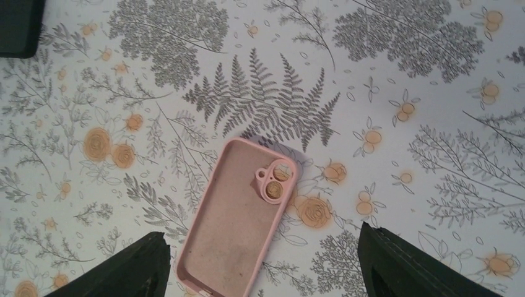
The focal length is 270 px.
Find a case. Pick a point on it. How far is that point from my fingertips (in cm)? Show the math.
Where the fingertips would meet: at (269, 245), depth ≈ 9.5 cm
Case: at (241, 208), depth ≈ 25.3 cm
Ahead = object depth - fingertip depth = 25.3 - 9.5 = 15.8 cm
Right of the fingertips ≈ -2.3 cm
Down from the fingertips ≈ 2.1 cm
Total distance = √(ahead² + right² + down²) = √(15.8² + (-2.3)² + 2.1²) = 16.1 cm
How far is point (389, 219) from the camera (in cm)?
22.1
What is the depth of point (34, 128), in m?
0.331
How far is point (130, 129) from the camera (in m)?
0.294
